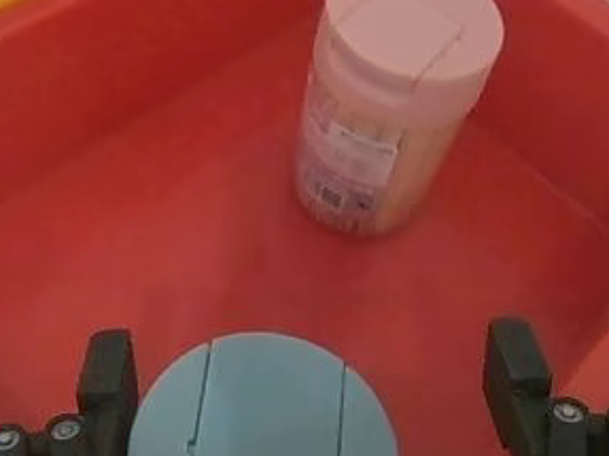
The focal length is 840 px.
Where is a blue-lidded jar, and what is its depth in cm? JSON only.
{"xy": [262, 437], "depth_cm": 15.0}
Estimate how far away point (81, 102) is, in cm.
26.0
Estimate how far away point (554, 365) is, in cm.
25.6
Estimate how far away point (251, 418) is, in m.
0.15
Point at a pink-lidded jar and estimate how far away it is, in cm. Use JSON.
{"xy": [391, 94], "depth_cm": 21.8}
